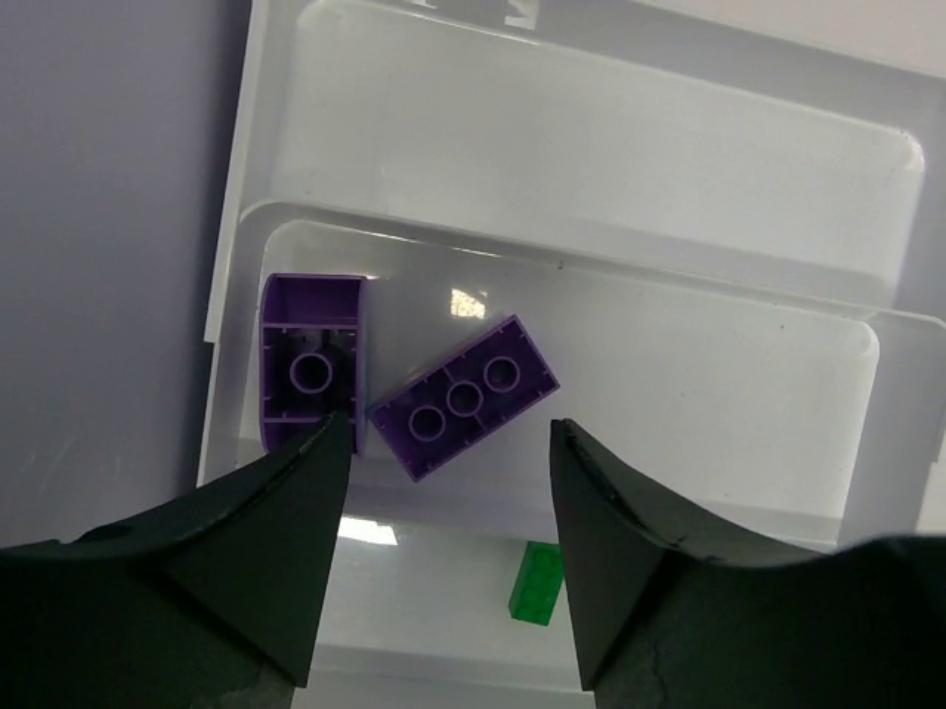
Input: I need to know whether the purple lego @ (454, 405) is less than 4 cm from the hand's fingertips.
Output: No.
